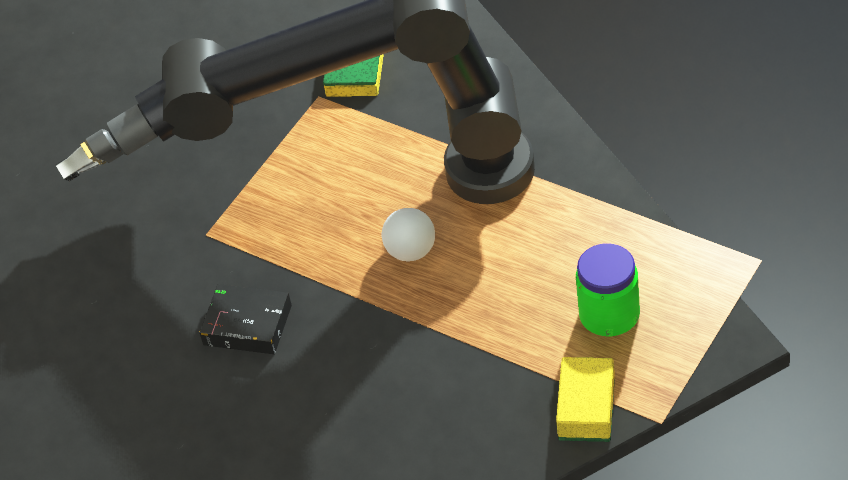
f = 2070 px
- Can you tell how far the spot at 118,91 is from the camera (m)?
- About 2.84 metres
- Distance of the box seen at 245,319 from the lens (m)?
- About 2.52 metres
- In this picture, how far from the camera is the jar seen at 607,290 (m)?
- About 2.40 metres
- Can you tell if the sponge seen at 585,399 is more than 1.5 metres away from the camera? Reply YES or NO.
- YES
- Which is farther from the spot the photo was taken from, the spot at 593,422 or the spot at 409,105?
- The spot at 409,105
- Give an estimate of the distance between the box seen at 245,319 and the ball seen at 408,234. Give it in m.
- About 0.22 metres
